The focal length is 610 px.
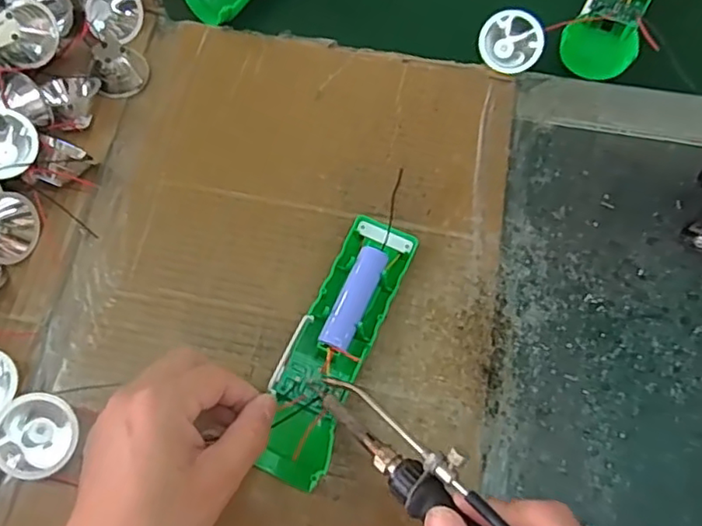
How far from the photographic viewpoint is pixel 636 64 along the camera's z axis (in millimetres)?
420

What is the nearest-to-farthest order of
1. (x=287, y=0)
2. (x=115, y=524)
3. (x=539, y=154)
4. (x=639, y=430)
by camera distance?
1. (x=115, y=524)
2. (x=639, y=430)
3. (x=539, y=154)
4. (x=287, y=0)

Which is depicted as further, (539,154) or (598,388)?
(539,154)

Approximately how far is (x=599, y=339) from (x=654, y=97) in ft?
0.576

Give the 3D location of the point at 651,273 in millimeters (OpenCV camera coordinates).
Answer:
(185, 6, 398)

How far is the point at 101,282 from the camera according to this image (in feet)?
1.229

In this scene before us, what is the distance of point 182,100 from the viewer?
0.419 metres

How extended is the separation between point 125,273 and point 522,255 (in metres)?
0.253

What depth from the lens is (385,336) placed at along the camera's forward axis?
37.7 centimetres

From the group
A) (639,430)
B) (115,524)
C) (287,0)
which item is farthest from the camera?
(287,0)

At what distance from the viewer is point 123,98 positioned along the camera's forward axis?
0.414 metres

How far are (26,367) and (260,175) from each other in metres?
0.187

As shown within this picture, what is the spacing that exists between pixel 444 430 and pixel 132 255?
0.719 feet

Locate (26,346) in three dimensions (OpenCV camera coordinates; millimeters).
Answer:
(-194, 50, 351)

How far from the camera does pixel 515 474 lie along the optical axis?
0.363 m

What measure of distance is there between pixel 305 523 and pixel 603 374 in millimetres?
195

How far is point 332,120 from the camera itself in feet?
1.380

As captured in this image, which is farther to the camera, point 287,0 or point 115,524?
point 287,0

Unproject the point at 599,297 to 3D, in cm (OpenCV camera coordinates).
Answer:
(15.2, 2.0, 39.5)

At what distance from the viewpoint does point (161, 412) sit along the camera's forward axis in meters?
0.270

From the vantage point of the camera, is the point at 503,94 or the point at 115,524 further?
the point at 503,94

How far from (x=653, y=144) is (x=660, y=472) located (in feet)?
0.682

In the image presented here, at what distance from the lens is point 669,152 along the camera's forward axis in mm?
422
